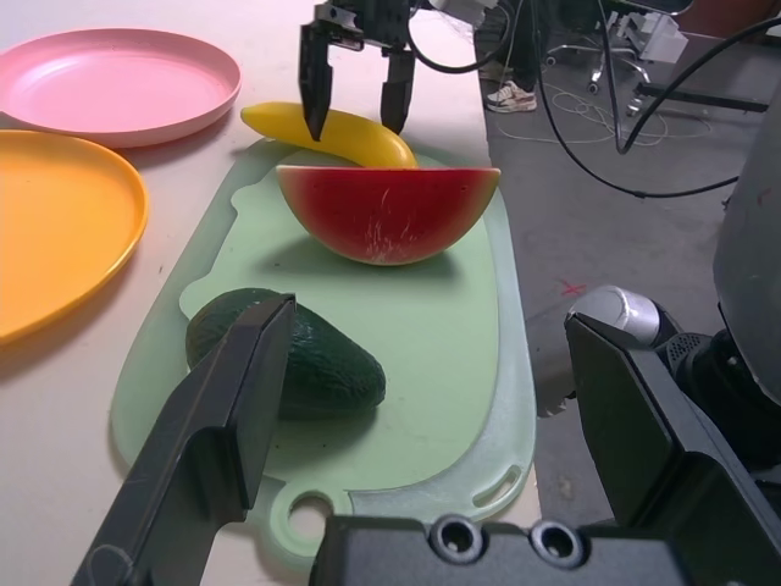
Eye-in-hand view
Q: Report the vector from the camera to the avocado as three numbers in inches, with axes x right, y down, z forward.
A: -0.9, 1.4, 8.2
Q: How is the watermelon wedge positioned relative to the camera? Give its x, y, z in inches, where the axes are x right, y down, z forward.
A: -0.3, -1.8, 11.1
